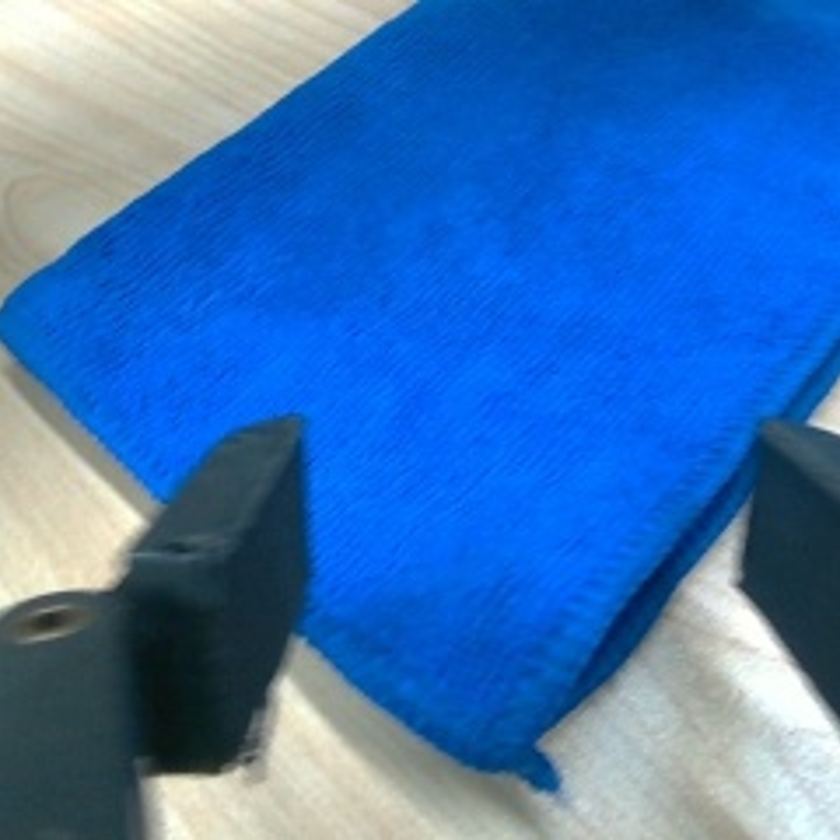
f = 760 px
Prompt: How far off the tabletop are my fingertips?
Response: ~3.2 cm

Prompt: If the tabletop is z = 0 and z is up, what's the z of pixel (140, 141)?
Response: ~0.0 cm

